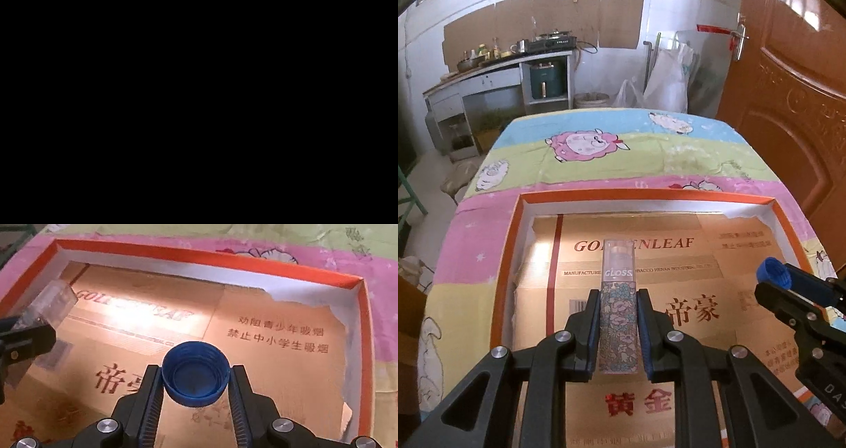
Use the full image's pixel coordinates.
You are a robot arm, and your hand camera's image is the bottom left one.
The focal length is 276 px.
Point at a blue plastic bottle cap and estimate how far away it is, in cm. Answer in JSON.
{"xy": [195, 374], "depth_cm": 11.9}
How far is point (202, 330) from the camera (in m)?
0.20
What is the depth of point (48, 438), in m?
0.15
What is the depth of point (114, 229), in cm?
32.2
